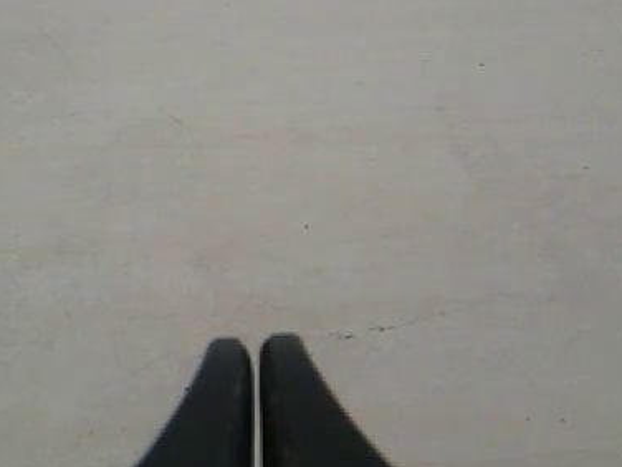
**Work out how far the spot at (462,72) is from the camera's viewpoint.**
50.9 centimetres

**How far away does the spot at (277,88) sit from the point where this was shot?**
49.8 centimetres

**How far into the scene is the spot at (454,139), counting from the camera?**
45.0 centimetres

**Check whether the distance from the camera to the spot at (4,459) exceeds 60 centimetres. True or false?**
false

